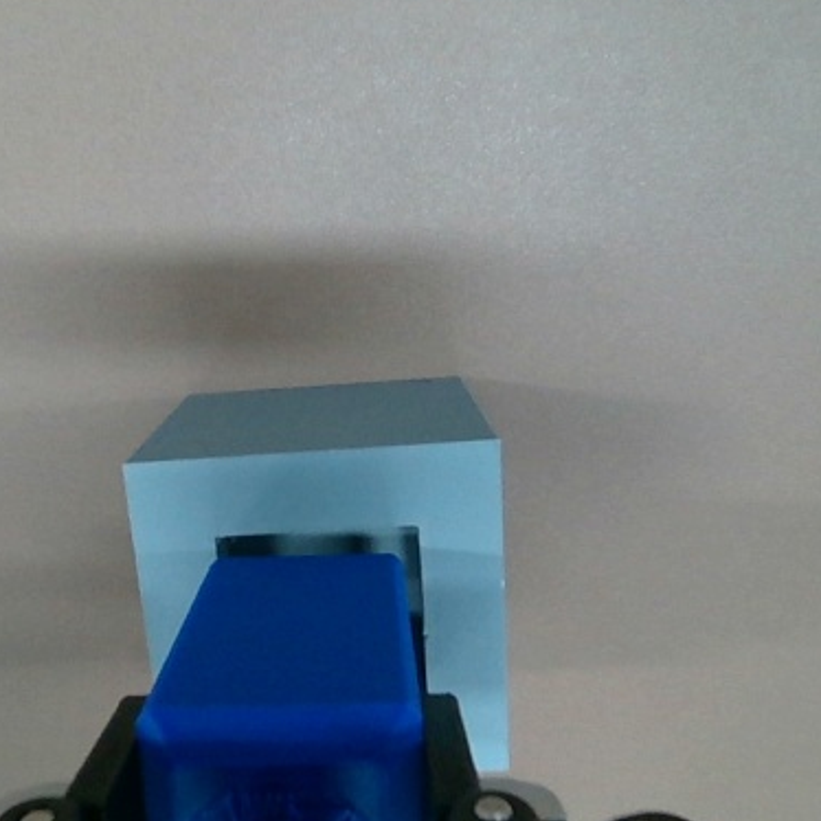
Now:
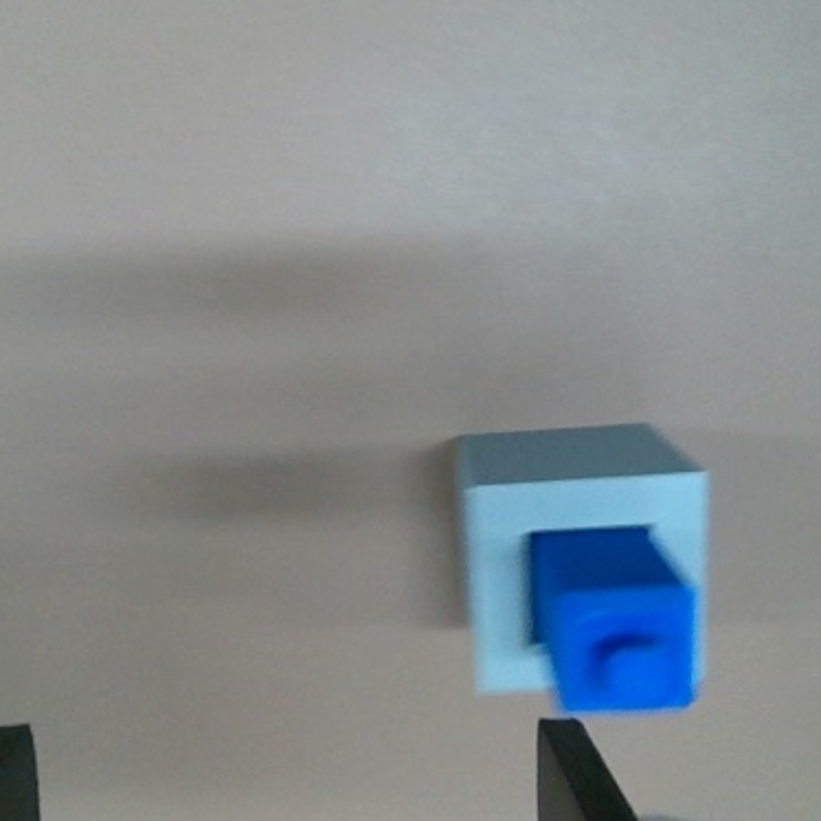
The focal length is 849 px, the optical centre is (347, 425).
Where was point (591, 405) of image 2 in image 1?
[371, 348]
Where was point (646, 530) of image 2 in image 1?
[398, 539]
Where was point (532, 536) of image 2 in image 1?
[219, 546]
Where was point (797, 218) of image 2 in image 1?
[671, 69]
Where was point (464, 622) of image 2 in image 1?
hidden
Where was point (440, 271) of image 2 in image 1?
[136, 136]
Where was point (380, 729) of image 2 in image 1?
hidden
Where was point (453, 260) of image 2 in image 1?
[155, 119]
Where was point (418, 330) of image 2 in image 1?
[107, 228]
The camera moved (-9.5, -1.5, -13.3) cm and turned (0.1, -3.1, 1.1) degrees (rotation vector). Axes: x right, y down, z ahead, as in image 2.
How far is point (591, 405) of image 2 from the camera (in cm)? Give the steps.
In image 1: (371, 348)
Lens distortion: small
Corrected for the turn = (371, 348) rotated by (-0.1, 3.1, -1.1) degrees = (416, 348)
Parallax in x = 416 - 591 = -175 px
Pixels from centre = 416 - 347 = 69 px
Depth = (focal length · move right - pixels from centre · move ahead) / parallax = (849 · (-9.5) - 69 · (-13.3)) / (-175) = (-8065.5 - (-917.7)) / (-175) = -7147.8 / (-175) = 40.8 cm
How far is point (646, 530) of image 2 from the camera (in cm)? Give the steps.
In image 1: (398, 539)
Lens distortion: small
Corrected for the turn = (398, 539) rotated by (-0.1, 3.1, -1.1) degrees = (447, 540)
Parallax in x = 447 - 646 = -199 px
Pixels from centre = 447 - 347 = 100 px
Depth = (focal length · move right - pixels from centre · move ahead) / parallax = (849 · (-9.5) - 100 · (-13.3)) / (-199) = (-8065.5 - (-1330)) / (-199) = -6735.5 / (-199) = 33.8 cm
